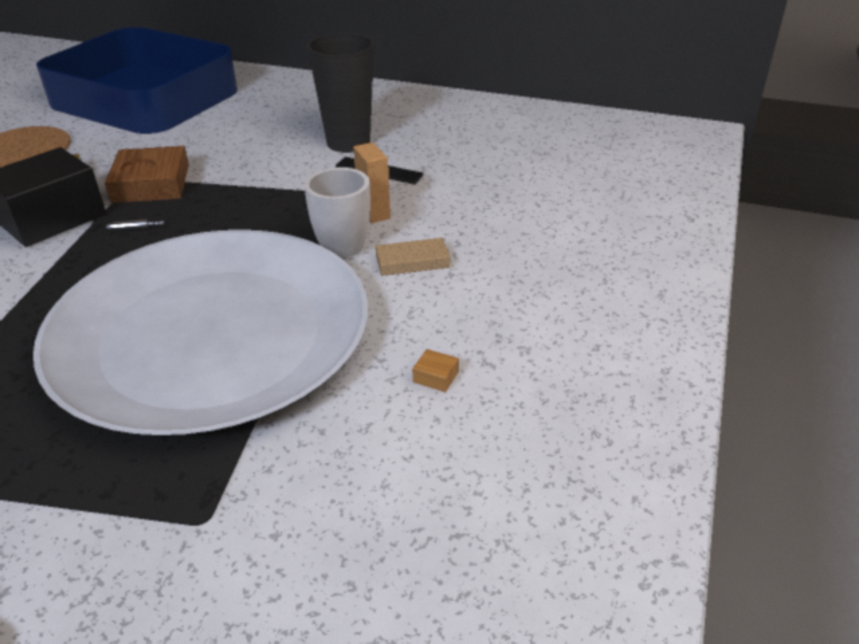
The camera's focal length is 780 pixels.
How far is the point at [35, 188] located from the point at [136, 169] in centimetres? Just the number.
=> 10.9
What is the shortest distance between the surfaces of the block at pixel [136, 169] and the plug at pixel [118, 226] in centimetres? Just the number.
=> 4.7
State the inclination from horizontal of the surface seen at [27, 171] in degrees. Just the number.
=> 0
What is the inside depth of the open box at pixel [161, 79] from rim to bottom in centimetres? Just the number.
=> 4.6
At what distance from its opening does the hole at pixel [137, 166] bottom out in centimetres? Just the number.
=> 0.4
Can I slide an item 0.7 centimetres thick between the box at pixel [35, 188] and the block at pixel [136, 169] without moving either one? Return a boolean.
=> True
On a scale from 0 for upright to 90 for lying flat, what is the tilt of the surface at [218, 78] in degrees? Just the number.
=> 0
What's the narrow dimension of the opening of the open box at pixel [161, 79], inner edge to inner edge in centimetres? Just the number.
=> 15.1
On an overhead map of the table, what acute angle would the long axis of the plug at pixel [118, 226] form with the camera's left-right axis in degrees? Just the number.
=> 8
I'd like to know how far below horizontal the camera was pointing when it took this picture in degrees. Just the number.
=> 39
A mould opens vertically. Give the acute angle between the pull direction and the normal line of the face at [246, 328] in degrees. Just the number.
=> 0
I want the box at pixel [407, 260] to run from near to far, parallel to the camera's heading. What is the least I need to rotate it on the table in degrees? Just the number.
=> 79
